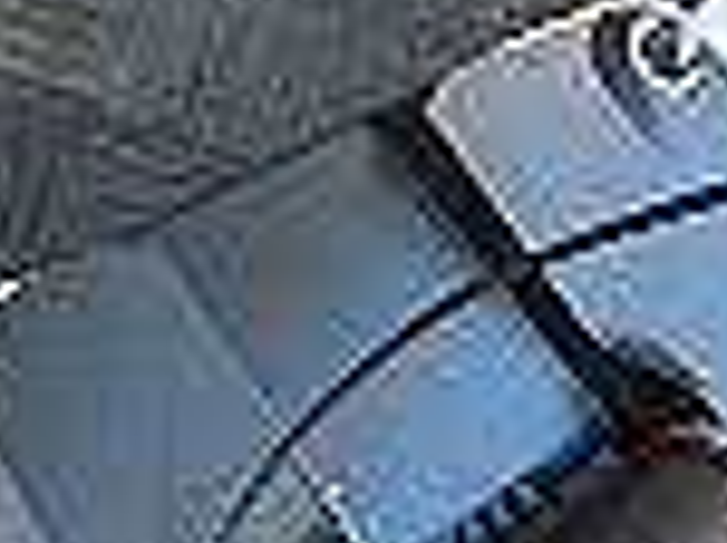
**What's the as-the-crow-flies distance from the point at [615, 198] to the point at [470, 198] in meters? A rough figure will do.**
0.09

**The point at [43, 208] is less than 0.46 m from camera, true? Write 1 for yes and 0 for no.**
0

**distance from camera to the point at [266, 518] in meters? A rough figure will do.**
0.41

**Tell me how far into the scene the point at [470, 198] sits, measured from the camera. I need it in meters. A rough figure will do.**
0.54

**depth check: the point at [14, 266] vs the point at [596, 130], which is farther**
point at [14, 266]

